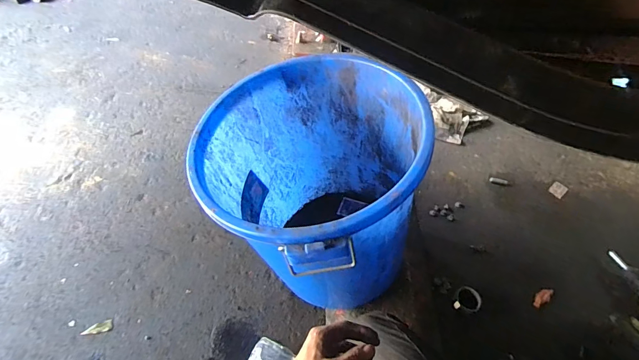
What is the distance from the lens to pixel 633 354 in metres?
0.832

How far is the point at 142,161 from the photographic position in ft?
3.690

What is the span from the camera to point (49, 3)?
5.726 ft

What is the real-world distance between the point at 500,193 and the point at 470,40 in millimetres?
1131

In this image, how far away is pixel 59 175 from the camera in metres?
1.064

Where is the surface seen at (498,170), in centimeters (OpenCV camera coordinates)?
(60.9, -3.3, 122.1)

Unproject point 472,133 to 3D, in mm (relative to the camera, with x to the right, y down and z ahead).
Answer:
(561, -169, 1316)

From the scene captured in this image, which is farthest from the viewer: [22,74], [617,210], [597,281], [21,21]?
[21,21]

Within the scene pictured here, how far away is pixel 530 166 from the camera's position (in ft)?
4.096

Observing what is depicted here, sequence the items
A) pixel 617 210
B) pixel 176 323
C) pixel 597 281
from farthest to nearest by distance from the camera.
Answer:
pixel 617 210
pixel 597 281
pixel 176 323

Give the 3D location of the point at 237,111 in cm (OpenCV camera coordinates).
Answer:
(-16.4, -13.8, 72.2)

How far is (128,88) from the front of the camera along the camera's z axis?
1353 millimetres

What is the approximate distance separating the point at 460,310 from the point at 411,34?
0.899 meters

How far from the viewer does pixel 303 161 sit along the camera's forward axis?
0.934 meters

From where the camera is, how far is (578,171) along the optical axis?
125.1 cm

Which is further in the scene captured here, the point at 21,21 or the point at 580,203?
the point at 21,21

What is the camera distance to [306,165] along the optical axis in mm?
946

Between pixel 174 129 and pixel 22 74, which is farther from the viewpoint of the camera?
pixel 22 74

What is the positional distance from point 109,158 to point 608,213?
5.173ft

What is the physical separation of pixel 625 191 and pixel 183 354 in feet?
4.736

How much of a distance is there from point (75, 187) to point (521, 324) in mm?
1277

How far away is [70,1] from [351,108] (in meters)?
1.774
